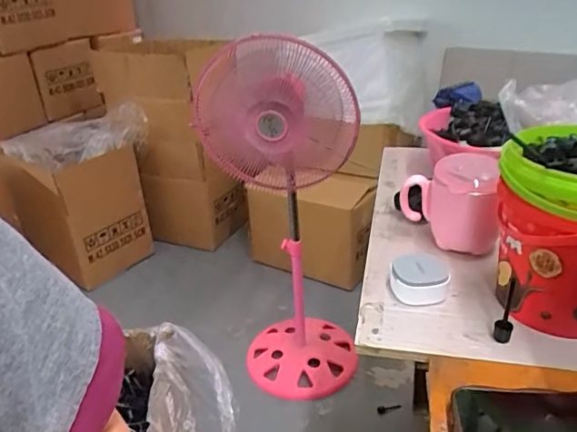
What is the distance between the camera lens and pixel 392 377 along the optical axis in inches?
52.49

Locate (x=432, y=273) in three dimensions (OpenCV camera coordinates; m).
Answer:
(0.138, 0.055, 0.489)

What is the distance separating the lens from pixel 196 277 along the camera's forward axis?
188.7cm

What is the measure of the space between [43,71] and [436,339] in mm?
2216

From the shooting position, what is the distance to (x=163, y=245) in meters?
1.985

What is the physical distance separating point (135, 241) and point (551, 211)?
169.8 cm

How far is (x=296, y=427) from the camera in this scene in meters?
1.241

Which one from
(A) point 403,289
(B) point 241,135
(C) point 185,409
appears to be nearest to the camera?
(A) point 403,289

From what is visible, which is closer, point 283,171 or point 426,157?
point 426,157

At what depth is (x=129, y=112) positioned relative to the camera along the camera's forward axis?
5.793ft

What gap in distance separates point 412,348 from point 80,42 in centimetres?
220.4

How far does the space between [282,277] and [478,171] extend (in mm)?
1240

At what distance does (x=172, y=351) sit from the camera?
2.773ft

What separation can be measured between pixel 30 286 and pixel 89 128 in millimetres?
1858

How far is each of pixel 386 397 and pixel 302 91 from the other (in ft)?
2.536

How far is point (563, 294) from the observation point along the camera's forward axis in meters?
0.425

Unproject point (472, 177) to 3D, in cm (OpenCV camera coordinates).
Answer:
(18.9, -4.0, 52.6)

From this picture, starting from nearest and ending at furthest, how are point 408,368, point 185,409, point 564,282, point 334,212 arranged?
point 564,282, point 185,409, point 408,368, point 334,212

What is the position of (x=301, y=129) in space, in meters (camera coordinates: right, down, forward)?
(0.027, -0.187, 1.103)

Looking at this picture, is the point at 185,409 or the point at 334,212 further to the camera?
the point at 334,212

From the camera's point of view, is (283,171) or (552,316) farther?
(283,171)

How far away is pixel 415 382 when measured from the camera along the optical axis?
125.9cm

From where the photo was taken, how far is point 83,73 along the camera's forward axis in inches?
89.00
